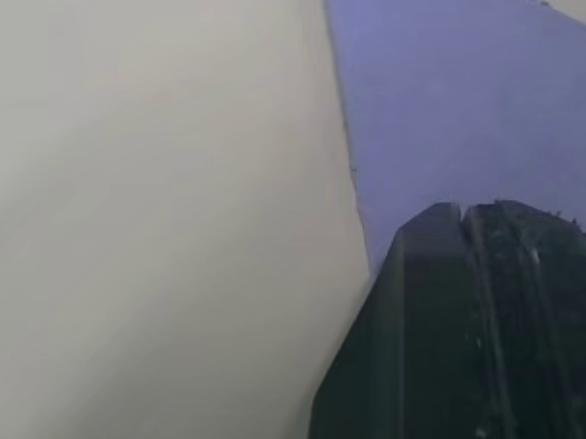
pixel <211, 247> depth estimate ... 4 inches.
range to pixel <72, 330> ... 4 inches.
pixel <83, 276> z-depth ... 4 inches.
